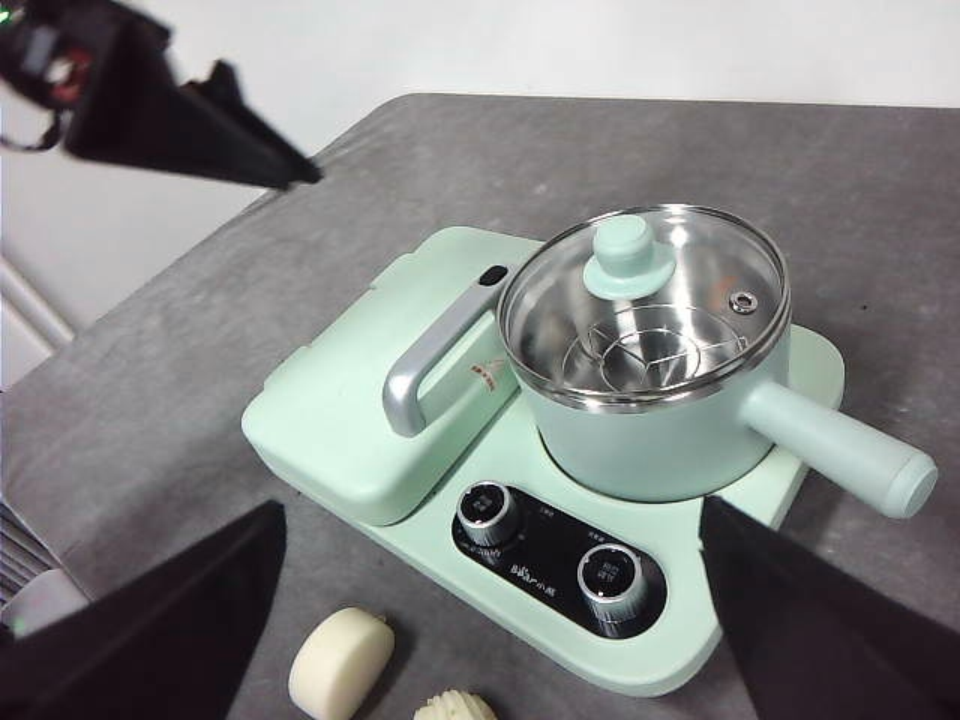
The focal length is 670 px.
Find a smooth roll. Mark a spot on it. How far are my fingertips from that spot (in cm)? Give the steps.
Where the fingertips would meet: at (497, 520), depth ~ 12.3 cm
Smooth roll: at (341, 660), depth ~ 38.6 cm
Ahead = object depth - fingertip depth = 38.6 - 12.3 = 26.3 cm
Right of the fingertips ~ -8.7 cm
Down from the fingertips ~ 14.3 cm
Total distance = sqrt(ahead**2 + right**2 + down**2) = sqrt(26.3**2 + (-8.7)**2 + 14.3**2) = 31.2 cm
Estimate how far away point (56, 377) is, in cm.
77.5
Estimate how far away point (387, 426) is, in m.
0.433
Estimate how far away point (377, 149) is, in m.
0.970
